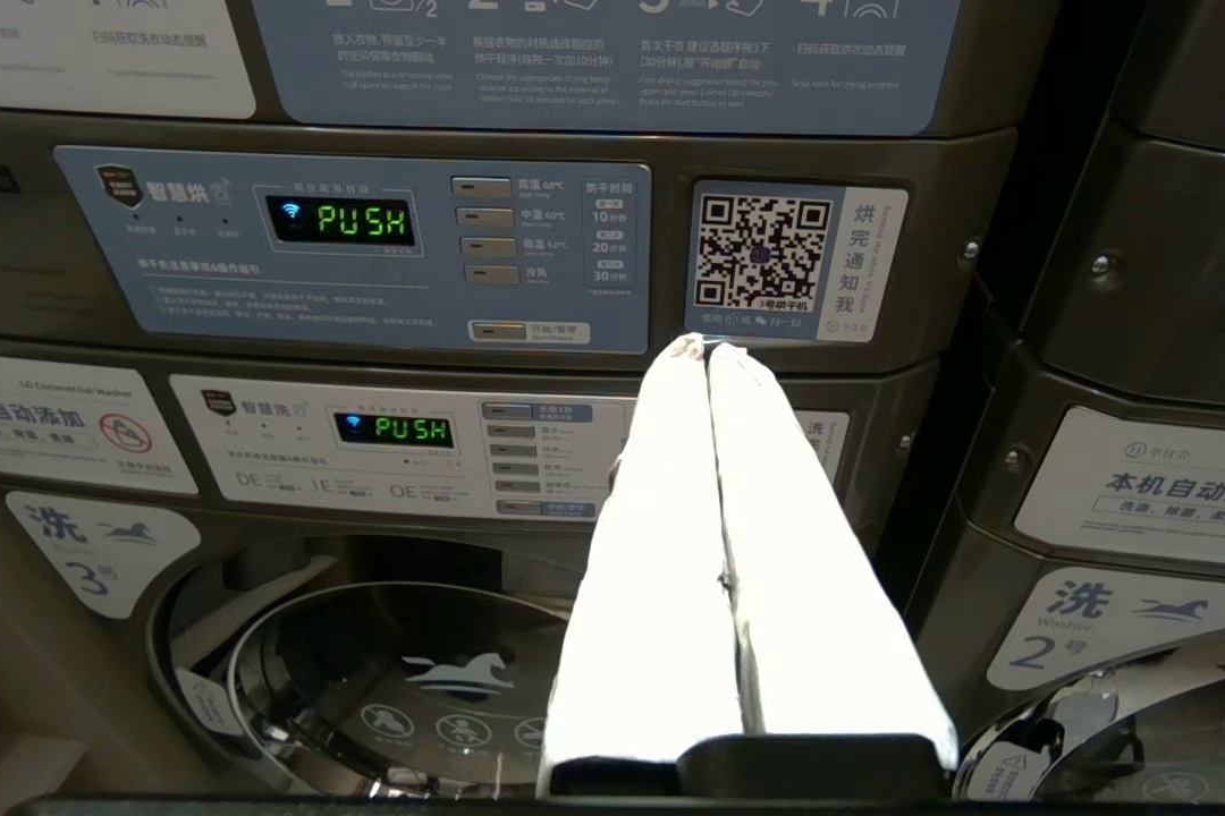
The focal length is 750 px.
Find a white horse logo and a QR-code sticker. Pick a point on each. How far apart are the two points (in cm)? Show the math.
White horse logo: at (448, 678), depth: about 65.7 cm
QR-code sticker: at (760, 230), depth: about 35.8 cm
Offset in the image plane: about 39.4 cm
Depth offset = 65.7 - 35.8 = 29.9 cm
Straight-line distance = sqrt(offset in the image plane^2 + depth offset^2) = sqrt(39.4^2 + 29.9^2) = 49.5 cm
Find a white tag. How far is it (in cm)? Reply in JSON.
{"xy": [1199, 494], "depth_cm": 43.6}
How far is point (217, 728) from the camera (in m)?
0.70
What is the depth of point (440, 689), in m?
0.67
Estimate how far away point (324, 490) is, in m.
0.48
